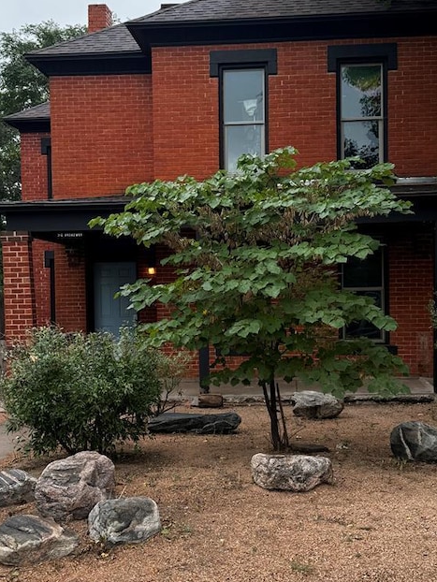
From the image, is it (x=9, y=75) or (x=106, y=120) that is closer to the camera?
(x=106, y=120)

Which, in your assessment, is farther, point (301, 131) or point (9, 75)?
point (9, 75)

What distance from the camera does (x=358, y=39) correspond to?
12.1 meters

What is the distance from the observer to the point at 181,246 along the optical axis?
20.8 feet

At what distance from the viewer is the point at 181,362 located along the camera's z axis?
737cm

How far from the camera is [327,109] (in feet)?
39.6

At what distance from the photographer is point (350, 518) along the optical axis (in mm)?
4806

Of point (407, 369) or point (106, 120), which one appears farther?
point (106, 120)

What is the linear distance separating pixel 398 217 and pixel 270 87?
132 inches

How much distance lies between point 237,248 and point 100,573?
308 cm

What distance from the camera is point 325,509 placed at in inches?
197

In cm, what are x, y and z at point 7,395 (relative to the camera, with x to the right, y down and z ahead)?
(-194, 96, 632)

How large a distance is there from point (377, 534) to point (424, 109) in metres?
9.26

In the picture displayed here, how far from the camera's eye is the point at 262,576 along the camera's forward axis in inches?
155

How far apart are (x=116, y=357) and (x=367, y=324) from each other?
7.50 m

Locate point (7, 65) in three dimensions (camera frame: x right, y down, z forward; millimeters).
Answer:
(-11127, -11883, 36521)

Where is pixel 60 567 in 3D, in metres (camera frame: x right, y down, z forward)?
(-0.96, 1.68, 4.15)

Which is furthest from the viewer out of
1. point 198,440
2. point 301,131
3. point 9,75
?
point 9,75

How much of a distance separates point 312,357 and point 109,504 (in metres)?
2.67

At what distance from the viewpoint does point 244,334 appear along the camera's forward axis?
5719 mm

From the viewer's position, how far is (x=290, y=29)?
1204 cm

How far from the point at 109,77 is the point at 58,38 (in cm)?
2808

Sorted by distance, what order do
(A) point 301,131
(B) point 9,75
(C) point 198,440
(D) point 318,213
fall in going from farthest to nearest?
(B) point 9,75 > (A) point 301,131 > (C) point 198,440 > (D) point 318,213
